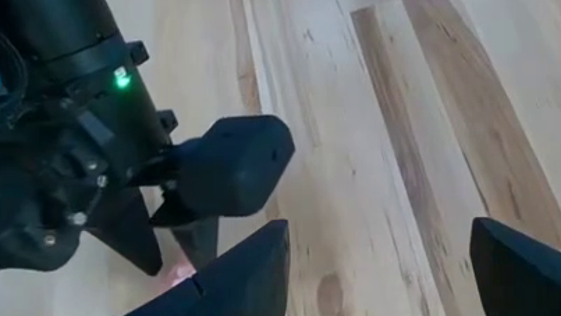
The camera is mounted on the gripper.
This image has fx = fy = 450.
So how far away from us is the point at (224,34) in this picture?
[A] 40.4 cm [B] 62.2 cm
[A] 40.4 cm
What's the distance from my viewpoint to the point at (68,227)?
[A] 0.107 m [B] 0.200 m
[B] 0.200 m
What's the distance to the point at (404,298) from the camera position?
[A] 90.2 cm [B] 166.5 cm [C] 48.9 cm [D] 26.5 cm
[D] 26.5 cm
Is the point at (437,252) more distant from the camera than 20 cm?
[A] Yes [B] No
[A] Yes
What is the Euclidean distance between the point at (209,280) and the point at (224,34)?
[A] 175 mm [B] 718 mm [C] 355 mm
[C] 355 mm
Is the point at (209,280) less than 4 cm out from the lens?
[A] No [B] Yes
[A] No
